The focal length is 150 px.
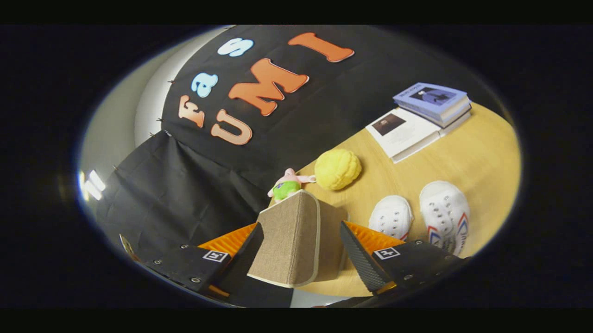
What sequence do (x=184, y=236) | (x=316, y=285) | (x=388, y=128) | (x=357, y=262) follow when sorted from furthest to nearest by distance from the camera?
1. (x=184, y=236)
2. (x=388, y=128)
3. (x=316, y=285)
4. (x=357, y=262)

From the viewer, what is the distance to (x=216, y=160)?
40.29 inches

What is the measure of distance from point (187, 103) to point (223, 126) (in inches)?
13.63

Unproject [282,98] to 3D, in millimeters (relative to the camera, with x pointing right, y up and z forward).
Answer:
(-82, 404, 641)

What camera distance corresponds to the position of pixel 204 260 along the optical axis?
61 mm

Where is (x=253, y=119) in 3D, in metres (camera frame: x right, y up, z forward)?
(-0.251, 0.329, 0.747)

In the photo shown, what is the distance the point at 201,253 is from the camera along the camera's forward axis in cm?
6.8

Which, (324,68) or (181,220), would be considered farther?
(181,220)

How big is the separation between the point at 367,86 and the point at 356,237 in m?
0.702

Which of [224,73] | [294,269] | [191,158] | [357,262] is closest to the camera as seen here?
[357,262]

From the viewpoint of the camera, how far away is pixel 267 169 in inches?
40.11

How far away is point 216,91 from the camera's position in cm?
62.4

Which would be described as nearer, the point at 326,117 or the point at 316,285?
the point at 316,285

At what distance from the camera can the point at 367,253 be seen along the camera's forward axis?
0.082 m

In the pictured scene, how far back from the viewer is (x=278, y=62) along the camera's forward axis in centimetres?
49.9

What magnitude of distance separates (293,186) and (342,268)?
1.404 feet

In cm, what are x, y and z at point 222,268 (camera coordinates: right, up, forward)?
(-4.4, -6.2, 6.1)

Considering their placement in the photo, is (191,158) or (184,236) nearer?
(184,236)

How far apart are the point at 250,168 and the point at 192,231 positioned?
693mm

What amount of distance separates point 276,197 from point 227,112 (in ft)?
1.973

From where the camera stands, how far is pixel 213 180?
1.027m

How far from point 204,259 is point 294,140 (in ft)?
2.610

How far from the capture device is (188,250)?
67mm
